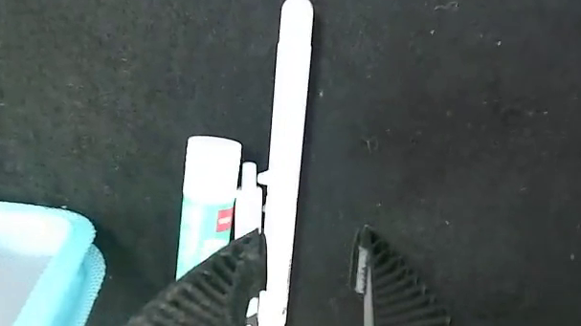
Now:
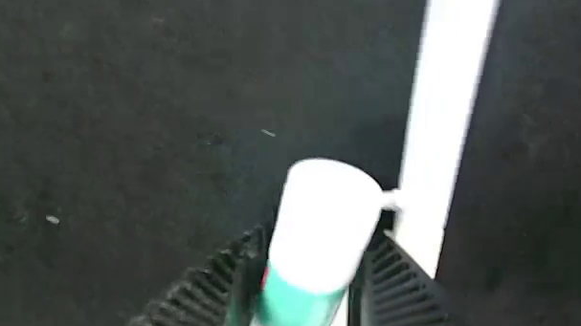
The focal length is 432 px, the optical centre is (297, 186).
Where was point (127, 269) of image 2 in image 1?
[129, 243]
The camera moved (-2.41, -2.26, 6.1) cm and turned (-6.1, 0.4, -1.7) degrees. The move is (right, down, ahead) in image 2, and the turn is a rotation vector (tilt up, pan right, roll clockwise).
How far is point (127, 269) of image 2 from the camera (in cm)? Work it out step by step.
Match in image 1: (129, 243)
Lens distortion: small
Corrected for the turn = (129, 243) rotated by (6.1, -0.4, 1.7) degrees = (126, 192)
Parallax in y = 192 - 269 = -77 px
Pixels from centre = 192 - 186 = 6 px
Depth = (focal length * move down - pixels from centre * move ahead) / parallax = (432 * (-2.26) - 6 * 6.1) / (-77) = (-976.32 - 36.6) / (-77) = -1012.92 / (-77) = 13.2 cm
